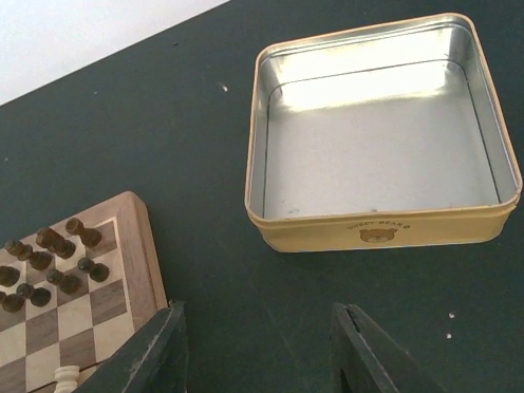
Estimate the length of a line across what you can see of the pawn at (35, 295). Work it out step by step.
Real span ≈ 2.7 cm
Edges: (17, 289), (48, 300)
Span in the image = sqrt((48 - 17)^2 + (300 - 289)^2) = 33 px
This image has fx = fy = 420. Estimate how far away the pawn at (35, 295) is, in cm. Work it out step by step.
Distance from the camera = focal length * real span / span in the image = 420 * 2.7 / 33 = 34.4 cm
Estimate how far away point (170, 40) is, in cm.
52.6
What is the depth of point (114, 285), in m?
0.337
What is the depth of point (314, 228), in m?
0.297
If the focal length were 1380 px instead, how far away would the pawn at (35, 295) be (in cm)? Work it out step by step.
Distance from the camera = focal length * real span / span in the image = 1380 * 2.7 / 33 = 112.9 cm
